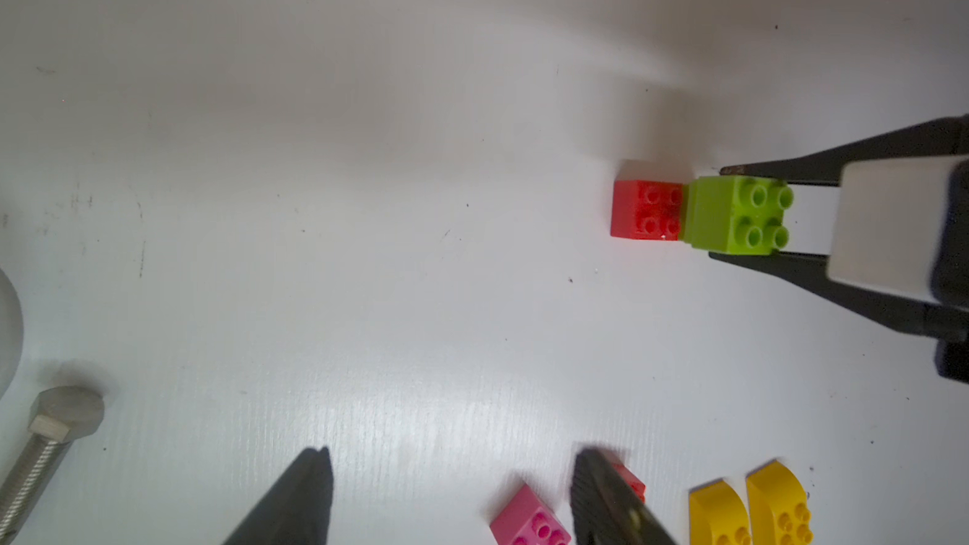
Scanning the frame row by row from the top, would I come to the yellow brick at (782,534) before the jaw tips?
no
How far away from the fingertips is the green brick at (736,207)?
7.6 inches
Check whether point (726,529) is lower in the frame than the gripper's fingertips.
yes
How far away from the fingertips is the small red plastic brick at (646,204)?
7.6 inches
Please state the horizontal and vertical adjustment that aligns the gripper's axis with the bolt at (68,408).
6.1 inches left, 1.8 inches down
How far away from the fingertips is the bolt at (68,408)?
6.8 inches
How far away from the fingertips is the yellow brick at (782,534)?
13.1 inches
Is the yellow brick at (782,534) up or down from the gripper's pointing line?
down
